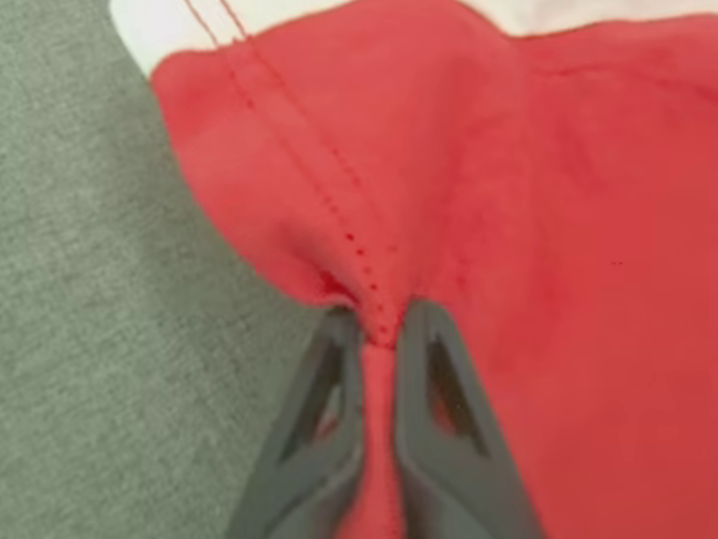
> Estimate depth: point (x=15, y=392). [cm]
15
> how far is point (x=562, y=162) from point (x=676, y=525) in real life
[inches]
3
